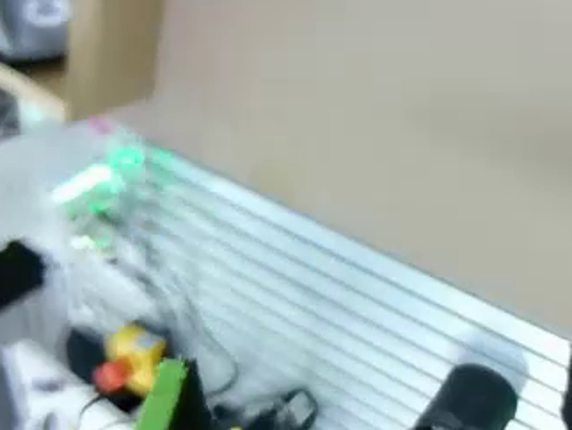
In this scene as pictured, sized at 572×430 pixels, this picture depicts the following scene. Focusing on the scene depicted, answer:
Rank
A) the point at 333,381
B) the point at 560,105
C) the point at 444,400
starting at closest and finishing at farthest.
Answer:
the point at 560,105
the point at 444,400
the point at 333,381

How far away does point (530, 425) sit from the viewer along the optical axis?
0.60 metres

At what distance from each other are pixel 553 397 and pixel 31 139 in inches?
26.12

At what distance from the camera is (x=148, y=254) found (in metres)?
0.83

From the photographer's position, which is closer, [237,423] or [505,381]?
[505,381]

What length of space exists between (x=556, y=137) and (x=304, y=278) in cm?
39.8

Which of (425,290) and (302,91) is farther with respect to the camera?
(425,290)

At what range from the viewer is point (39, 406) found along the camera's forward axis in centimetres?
101.1

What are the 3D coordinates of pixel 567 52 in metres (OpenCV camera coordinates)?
(0.146, -0.085, 0.308)

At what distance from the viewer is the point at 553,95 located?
0.32m

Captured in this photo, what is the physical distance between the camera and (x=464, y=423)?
1.826ft

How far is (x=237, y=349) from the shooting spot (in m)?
0.81

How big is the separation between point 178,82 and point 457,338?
35.7 centimetres

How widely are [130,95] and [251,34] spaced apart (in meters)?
0.12

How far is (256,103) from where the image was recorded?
1.463 feet

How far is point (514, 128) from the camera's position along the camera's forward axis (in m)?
0.34

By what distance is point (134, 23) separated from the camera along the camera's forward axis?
1.451 ft

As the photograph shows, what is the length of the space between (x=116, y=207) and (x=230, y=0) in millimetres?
447

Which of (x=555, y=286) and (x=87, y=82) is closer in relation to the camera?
(x=555, y=286)

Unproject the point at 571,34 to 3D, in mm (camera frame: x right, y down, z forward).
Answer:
(146, -94, 303)

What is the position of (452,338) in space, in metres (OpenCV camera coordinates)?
(0.162, 0.122, 0.613)

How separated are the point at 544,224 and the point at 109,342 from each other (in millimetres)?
796

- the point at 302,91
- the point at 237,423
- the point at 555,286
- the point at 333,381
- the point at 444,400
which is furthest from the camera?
the point at 237,423
